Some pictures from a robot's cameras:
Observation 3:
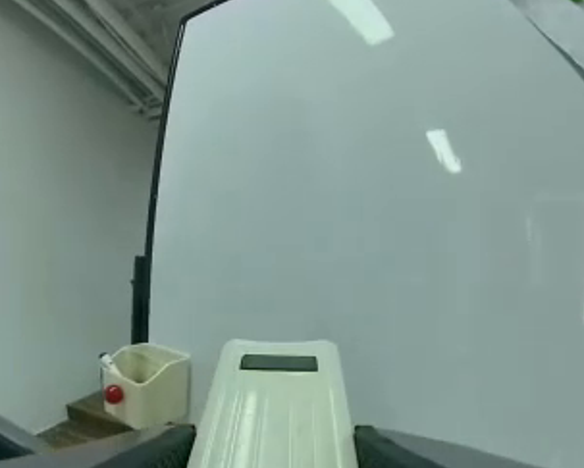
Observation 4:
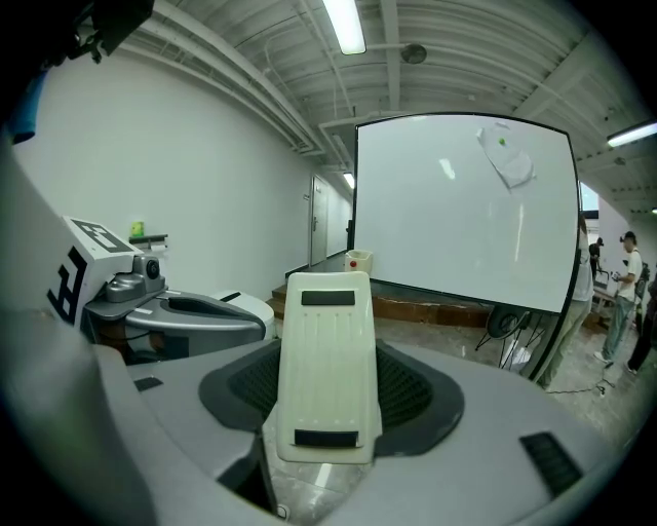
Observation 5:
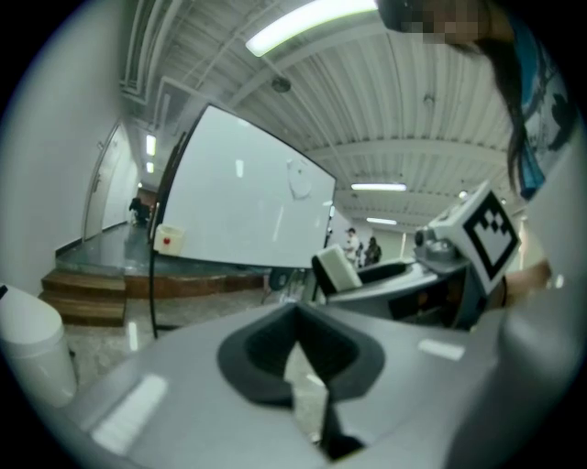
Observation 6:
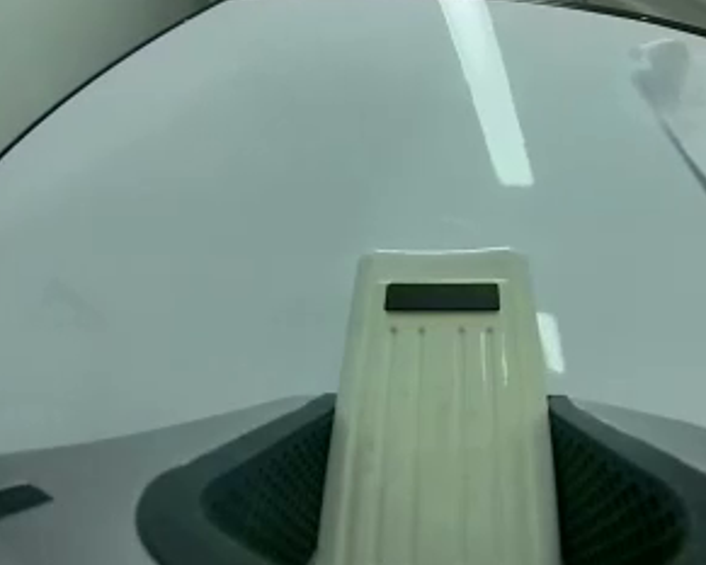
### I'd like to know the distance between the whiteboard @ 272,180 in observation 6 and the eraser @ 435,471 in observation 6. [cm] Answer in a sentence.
The 3D distance between the whiteboard @ 272,180 in observation 6 and the eraser @ 435,471 in observation 6 comes to 16.7 cm.

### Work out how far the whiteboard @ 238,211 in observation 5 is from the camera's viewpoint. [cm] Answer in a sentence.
The camera is separated from the whiteboard @ 238,211 in observation 5 by 77.6 cm.

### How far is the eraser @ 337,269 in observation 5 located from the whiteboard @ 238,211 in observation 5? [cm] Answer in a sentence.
A string stretched from the eraser @ 337,269 in observation 5 to the whiteboard @ 238,211 in observation 5 would measure 76.4 cm.

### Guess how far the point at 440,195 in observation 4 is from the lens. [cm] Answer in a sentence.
Along the camera's viewing axis, the point at 440,195 in observation 4 is 58.9 cm out.

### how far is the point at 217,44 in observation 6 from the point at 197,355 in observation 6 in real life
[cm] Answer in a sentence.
The vector from the point at 197,355 in observation 6 to the point at 217,44 in observation 6 has a length of 38.1 cm.

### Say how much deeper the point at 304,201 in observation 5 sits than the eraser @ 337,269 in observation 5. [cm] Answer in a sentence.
The point at 304,201 in observation 5 is farther from the camera than the eraser @ 337,269 in observation 5 by 95.3 cm.

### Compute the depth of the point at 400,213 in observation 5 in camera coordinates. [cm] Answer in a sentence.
The depth of the point at 400,213 in observation 5 is 466.5 cm.

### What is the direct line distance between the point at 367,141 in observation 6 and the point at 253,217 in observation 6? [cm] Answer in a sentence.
The direct distance between the point at 367,141 in observation 6 and the point at 253,217 in observation 6 works out to 7.6 cm.

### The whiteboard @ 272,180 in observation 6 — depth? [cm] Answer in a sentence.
The estimated depth of the whiteboard @ 272,180 in observation 6 from the camera is 20.3 cm.

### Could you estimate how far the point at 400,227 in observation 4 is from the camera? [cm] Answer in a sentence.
Along the camera's viewing axis, the point at 400,227 in observation 4 is 72.0 cm out.

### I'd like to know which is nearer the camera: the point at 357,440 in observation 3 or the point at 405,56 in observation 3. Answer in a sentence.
Comparing the point at 357,440 in observation 3 with the point at 405,56 in observation 3, the nearer to the camera is the point at 357,440 in observation 3.

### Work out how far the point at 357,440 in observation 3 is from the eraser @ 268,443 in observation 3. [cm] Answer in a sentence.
The segment joining the point at 357,440 in observation 3 and the eraser @ 268,443 in observation 3 has a length of 2.8 cm.

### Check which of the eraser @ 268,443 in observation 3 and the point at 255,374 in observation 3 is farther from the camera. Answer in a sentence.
Ranking the eraser @ 268,443 in observation 3 and the point at 255,374 in observation 3 by depth, the farther comes out as the point at 255,374 in observation 3.

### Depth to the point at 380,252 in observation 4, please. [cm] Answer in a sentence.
The camera's distance to the point at 380,252 in observation 4 comes out to 79.9 cm.

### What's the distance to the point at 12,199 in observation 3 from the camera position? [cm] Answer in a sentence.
Looking through the camera, the point at 12,199 in observation 3 is about 128.1 cm away.

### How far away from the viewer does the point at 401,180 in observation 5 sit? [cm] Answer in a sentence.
The camera's distance to the point at 401,180 in observation 5 comes out to 279.2 cm.

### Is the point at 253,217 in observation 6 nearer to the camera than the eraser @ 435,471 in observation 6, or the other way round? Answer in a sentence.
The eraser @ 435,471 in observation 6 and the point at 253,217 in observation 6 differ in depth, and the closer of them is the eraser @ 435,471 in observation 6.

